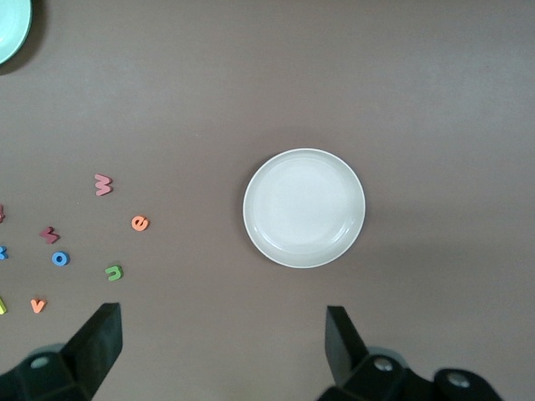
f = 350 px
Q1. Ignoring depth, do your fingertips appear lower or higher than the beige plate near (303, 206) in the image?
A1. In the image, the fingertips appear lower than the beige plate near (303, 206).

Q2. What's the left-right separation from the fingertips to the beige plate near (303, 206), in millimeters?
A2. Estimate: 105mm right.

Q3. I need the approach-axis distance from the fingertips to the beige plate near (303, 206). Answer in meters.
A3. The beige plate near (303, 206): 0.418m.

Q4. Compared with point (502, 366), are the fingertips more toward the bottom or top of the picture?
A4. The fingertips are nearer the top of the picture than point (502, 366).

